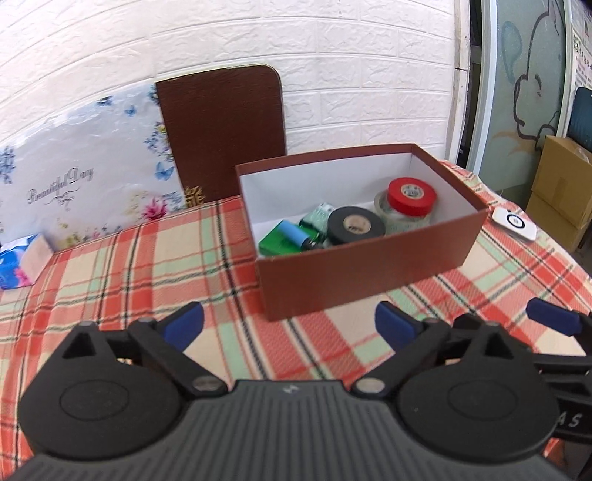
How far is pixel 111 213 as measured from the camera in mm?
454

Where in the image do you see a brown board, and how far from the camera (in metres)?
(222, 133), 0.452 metres

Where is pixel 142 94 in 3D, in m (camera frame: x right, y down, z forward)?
(-0.239, -0.238, 0.364)

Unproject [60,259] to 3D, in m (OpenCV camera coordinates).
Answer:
(-0.447, 0.040, 0.406)

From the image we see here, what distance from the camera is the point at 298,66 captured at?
441 mm

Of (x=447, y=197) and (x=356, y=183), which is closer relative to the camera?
(x=447, y=197)

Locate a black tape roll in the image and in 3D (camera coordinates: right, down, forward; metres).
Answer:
(355,226), at (0.089, -0.016, 0.352)

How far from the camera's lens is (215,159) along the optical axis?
18.70 inches

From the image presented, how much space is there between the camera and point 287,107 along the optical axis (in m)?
0.485

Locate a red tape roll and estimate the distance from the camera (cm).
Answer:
(411,195), 36.5 cm

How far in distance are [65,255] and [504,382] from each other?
617 millimetres

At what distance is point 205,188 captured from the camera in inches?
19.67

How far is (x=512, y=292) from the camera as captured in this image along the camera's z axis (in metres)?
0.287

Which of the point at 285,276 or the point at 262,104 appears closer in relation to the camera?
the point at 285,276

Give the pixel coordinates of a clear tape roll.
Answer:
[403,218]

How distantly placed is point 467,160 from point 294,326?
77.8 cm

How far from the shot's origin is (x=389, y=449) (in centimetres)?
3.9

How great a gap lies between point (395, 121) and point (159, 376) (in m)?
0.665

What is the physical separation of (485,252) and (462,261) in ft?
0.227

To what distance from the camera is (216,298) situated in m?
0.334

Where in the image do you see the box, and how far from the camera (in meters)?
(370, 266), 0.273 meters

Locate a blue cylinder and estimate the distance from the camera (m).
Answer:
[294, 232], 0.356 m

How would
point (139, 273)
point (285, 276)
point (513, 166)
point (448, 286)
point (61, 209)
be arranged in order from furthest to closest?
point (513, 166), point (61, 209), point (139, 273), point (448, 286), point (285, 276)
